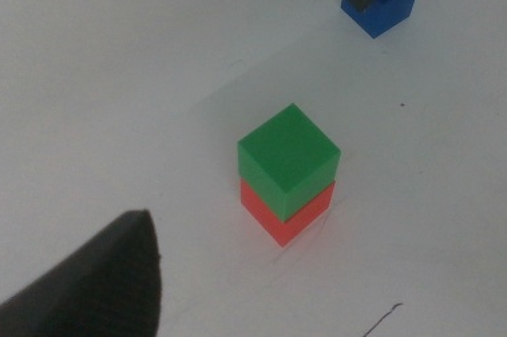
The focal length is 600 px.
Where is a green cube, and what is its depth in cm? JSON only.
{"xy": [288, 151], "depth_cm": 40.1}
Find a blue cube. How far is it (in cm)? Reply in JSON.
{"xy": [391, 7], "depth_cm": 57.9}
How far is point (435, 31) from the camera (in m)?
0.615
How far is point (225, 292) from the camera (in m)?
0.450
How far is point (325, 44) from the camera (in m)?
0.597
